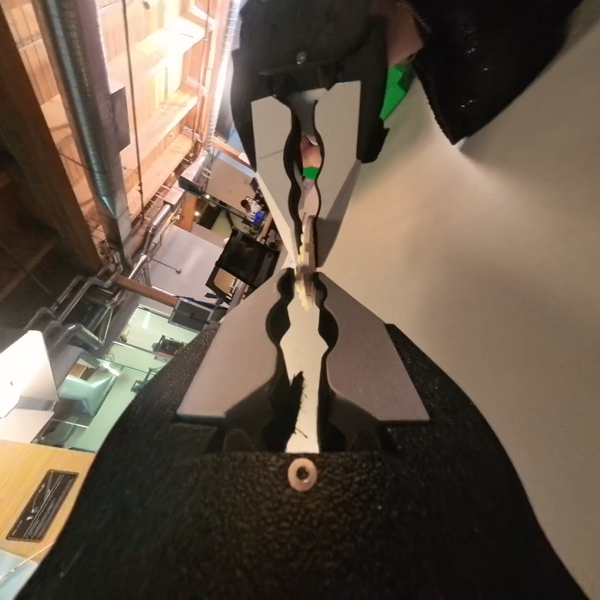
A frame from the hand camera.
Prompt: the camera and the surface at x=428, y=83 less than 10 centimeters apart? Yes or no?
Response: no

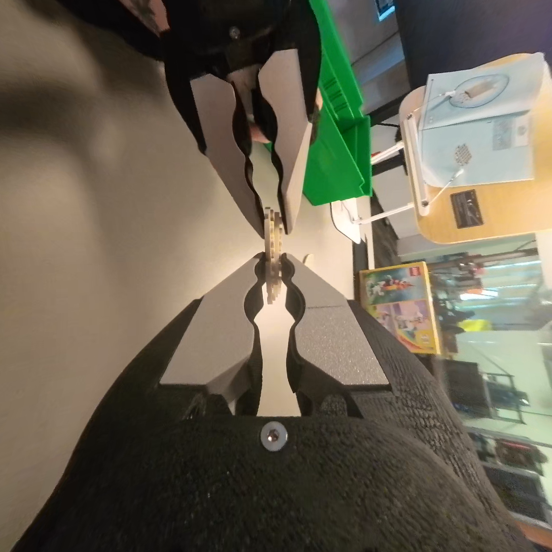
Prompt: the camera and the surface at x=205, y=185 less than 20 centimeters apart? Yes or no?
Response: no

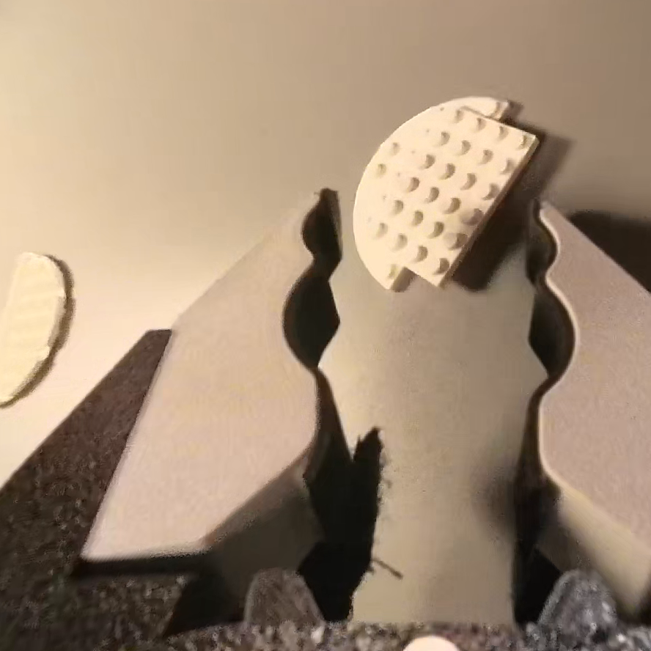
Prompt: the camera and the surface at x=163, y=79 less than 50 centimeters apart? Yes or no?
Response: yes

